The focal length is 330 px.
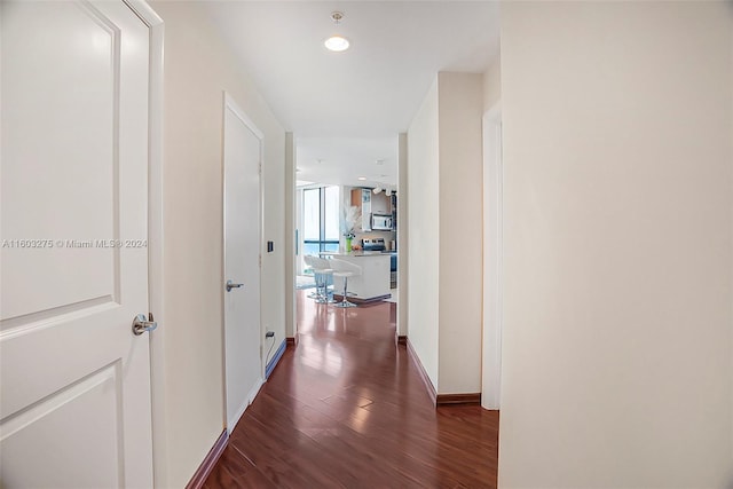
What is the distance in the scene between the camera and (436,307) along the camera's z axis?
100 inches

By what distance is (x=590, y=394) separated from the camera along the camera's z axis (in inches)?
33.1

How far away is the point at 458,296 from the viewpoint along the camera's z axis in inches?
98.5

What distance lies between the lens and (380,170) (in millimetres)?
6711

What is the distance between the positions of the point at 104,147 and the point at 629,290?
1498 millimetres

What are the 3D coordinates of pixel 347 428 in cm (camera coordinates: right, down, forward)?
(-12, 122, 219)

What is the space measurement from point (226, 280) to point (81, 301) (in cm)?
107

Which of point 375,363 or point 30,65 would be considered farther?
point 375,363

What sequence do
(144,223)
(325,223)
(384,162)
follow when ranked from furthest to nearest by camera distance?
(325,223)
(384,162)
(144,223)

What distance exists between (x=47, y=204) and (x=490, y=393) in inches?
106

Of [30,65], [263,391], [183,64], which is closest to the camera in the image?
[30,65]

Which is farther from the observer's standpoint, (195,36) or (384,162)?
(384,162)

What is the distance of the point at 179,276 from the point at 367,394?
5.98ft

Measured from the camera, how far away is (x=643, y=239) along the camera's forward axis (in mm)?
693

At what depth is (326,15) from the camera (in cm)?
178

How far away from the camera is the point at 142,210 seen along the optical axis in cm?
125

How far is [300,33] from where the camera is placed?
6.36 ft

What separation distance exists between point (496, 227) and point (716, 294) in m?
1.92

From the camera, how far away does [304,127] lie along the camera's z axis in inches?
148

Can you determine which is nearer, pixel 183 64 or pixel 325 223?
pixel 183 64

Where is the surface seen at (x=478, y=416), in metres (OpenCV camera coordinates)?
(0.80, 1.23, 2.37)

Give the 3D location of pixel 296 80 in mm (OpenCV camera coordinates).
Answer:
(-542, -1261, 2555)

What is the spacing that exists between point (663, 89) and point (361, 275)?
19.1 ft
